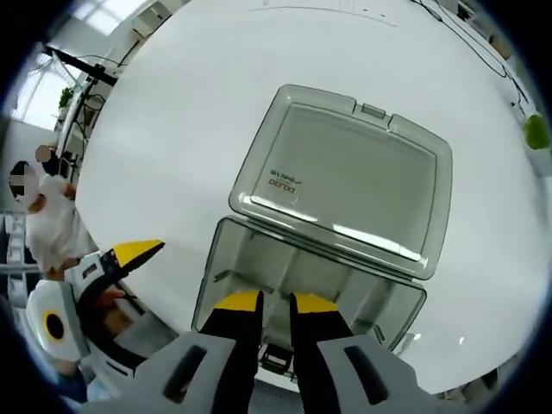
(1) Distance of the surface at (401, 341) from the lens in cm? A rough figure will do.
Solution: 9 centimetres
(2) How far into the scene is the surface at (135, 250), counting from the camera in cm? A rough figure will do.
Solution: 12 centimetres
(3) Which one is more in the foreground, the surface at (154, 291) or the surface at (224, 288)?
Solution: the surface at (224, 288)
